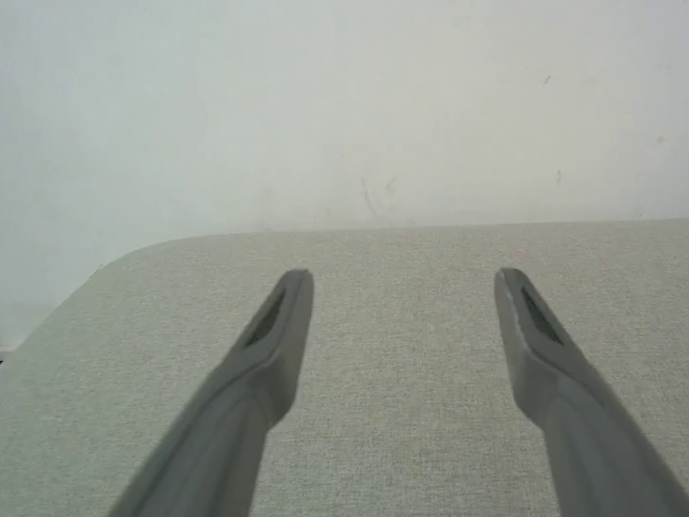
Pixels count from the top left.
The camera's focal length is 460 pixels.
<question>For the spot at (489,394) and the spot at (396,2), whose distance to the camera is larger?</question>
<answer>spot at (396,2)</answer>
<question>How far apart are the spot at (489,394) and the spot at (10,240) in real space, point to point, in inches?</question>
<answer>31.9</answer>
<question>Given the spot at (314,9) and the spot at (190,321), return the one closer to the camera.</question>
<answer>spot at (190,321)</answer>
<question>What's the straight distance from the spot at (190,321) over to the spot at (441,145), in inches?</question>
<answer>14.3</answer>
<question>quick q: the spot at (194,324) under 20 in from the cam?</question>
<answer>yes</answer>
